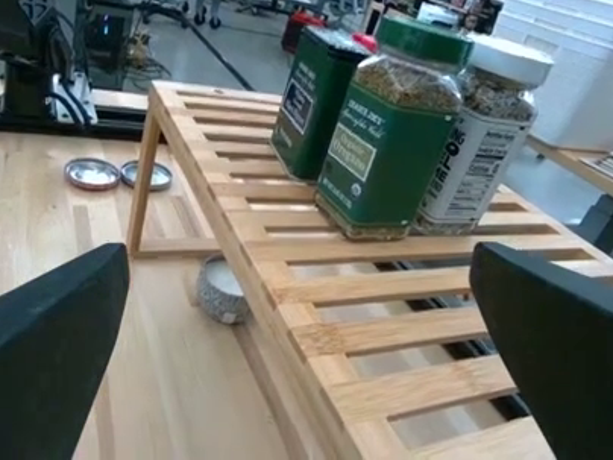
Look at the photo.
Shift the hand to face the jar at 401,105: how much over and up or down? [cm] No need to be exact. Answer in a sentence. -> Lining the jaws up with the jar at 401,105 requires a translation of 6 cm to the right and 1 cm up.
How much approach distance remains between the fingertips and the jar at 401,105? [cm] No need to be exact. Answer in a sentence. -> In the pointing direction, the distance still to close between the jaws and the jar at 401,105 is 13 cm.
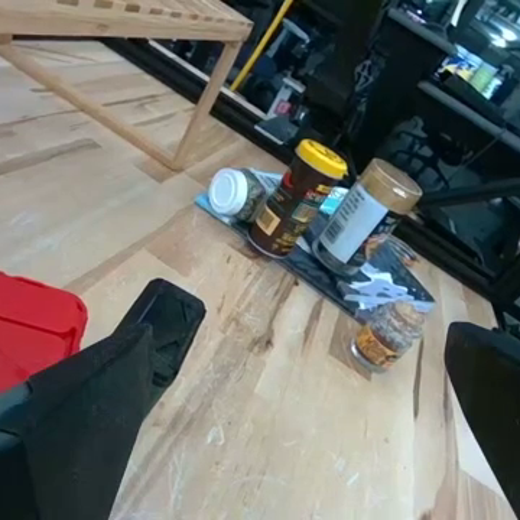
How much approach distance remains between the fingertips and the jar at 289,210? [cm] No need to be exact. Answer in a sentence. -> In the pointing direction, the distance still to close between the jaws and the jar at 289,210 is 33 cm.
